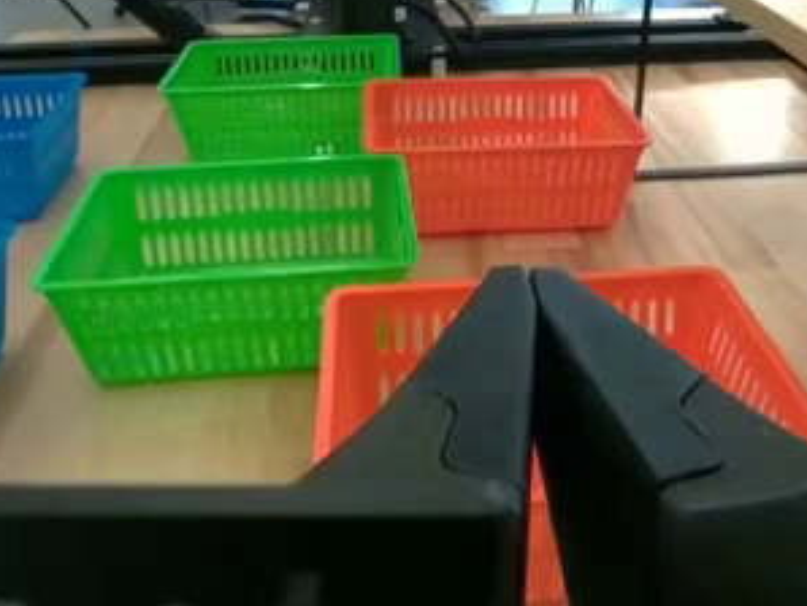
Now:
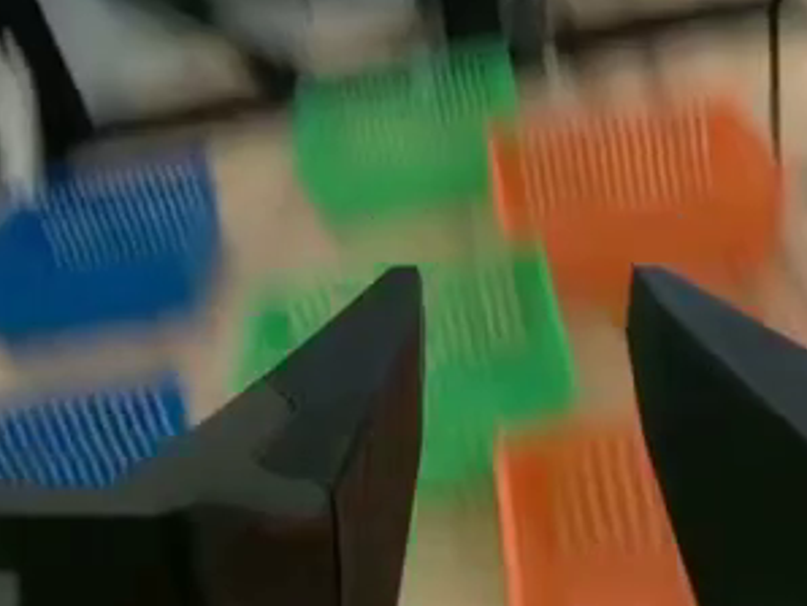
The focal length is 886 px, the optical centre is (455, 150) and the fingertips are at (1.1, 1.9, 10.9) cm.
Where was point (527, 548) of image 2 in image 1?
[345, 370]
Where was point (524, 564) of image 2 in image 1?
[339, 383]
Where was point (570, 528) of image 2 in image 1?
[389, 351]
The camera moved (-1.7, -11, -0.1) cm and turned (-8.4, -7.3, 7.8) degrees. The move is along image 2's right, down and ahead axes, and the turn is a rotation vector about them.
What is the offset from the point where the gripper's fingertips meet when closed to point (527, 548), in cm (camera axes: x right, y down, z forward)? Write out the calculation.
Match in image 1: (345, 370)
Lens distortion: small
With the camera's turn undone = (345, 370) rotated by (8.4, 7.3, -7.8) degrees = (481, 240)
Parallax in y = 240 - 548 = -308 px
Pixels from centre = 240 - 150 = 90 px
Depth = (focal length × move down - pixels from centre × move ahead) / parallax = (886 × (-11) - 90 × (-0.1)) / (-308) = (-9746 - (-9)) / (-308) = -9737 / (-308) = 31.6 cm
Right of the camera = (x - centre x) × depth / focal length = (527 - 455) × 31.6 / 886 = 2.6 cm
Down from the camera = (y - centre y) × depth / focal length = (548 - 150) × 31.6 / 886 = 14.2 cm
Offset = (right, down, depth) - fingertips = (2.6, 14.2, 31.6) - (1.1, 1.9, 10.9) = (1.5, 12.3, 20.7) cm
Would the fingertips close on that exact spot? no
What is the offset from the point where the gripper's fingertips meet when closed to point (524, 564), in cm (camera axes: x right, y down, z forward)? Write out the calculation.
Match in image 1: (339, 383)
Lens distortion: small
With the camera's turn undone = (339, 383) rotated by (8.4, 7.3, -7.8) degrees = (477, 253)
Parallax in y = 253 - 564 = -311 px
Pixels from centre = 253 - 150 = 103 px
Depth = (focal length × move down - pixels from centre × move ahead) / parallax = (886 × (-11) - 103 × (-0.1)) / (-311) = (-9746 - (-10.3)) / (-311) = -9735.7 / (-311) = 31.3 cm
Right of the camera = (x - centre x) × depth / focal length = (524 - 455) × 31.3 / 886 = 2.4 cm
Down from the camera = (y - centre y) × depth / focal length = (564 - 150) × 31.3 / 886 = 14.6 cm
Offset = (right, down, depth) - fingertips = (2.4, 14.6, 31.3) - (1.1, 1.9, 10.9) = (1.3, 12.7, 20.4) cm
Would the fingertips close on that exact spot? no
